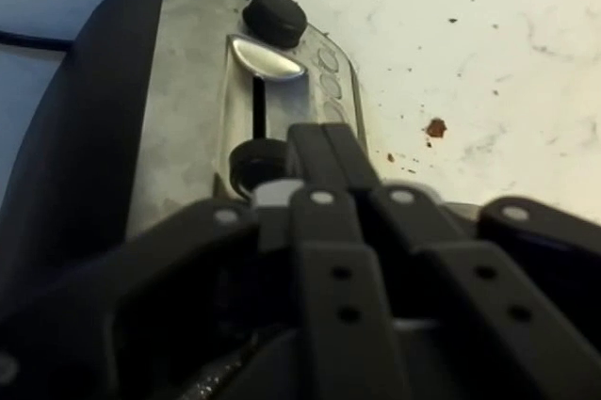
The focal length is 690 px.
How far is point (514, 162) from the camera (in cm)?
40.8
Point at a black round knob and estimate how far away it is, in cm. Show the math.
Position in the image: (275, 17)
Opposite edges: (248, 5), (302, 33)
Size in the image = √((302 − 248)² + (33 − 5)²) = 61 px
Actual size ≈ 2.7 cm
Distance from the camera = focal length × actual size ÷ size in the image = 690 × 2.7 ÷ 61 = 30.5 cm
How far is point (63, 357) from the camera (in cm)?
8.8
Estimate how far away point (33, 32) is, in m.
0.37
